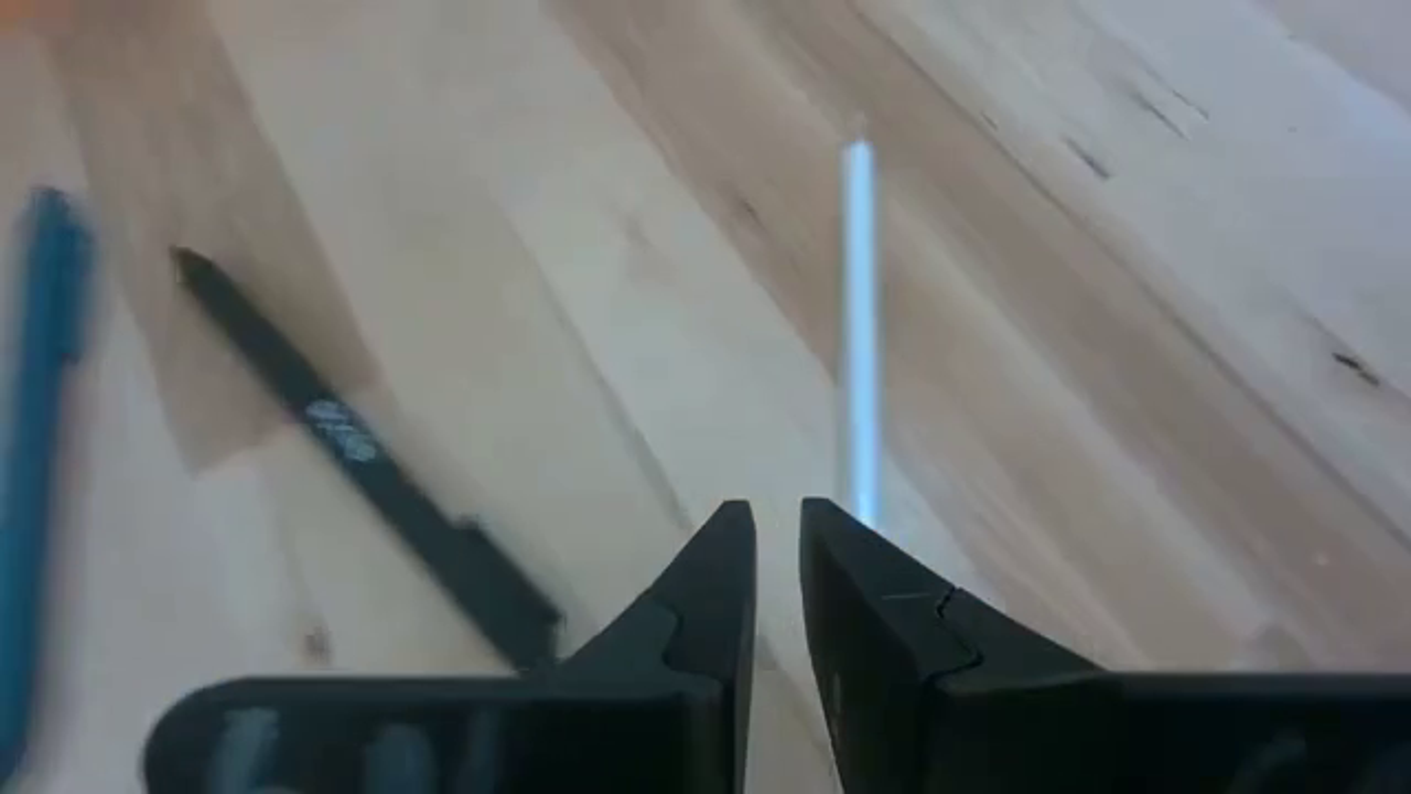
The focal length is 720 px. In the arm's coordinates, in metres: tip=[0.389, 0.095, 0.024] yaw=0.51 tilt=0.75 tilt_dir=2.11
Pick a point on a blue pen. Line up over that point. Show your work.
Blue pen: pixel (56, 232)
Going straight down, the gripper lands at: (764, 565)
Gap right in the picture ≈ -0.177 m
Gap up in the picture ≈ 0.082 m
Picture right, in the arm's axes = (cos(yaw), sin(yaw)) = (cos(0.51), sin(0.51)) = (0.873, 0.488)
Picture up, in the arm's axes = (-sin(yaw), cos(yaw)) = (-0.488, 0.873)
Move = gap right * picture right + gap up * picture up = -0.177 * (0.873, 0.488) + 0.082 * (-0.488, 0.873) = (-0.195, -0.015) m
Target = tip + move = (0.389, 0.095) + (-0.195, -0.015) = (0.194, 0.080) m
Distance to move = sqrt((-0.195)^2 + (-0.015)^2) = 0.196 m
Lined up before moving (within 0.02 m)? 0.196 >= 0.02, so no
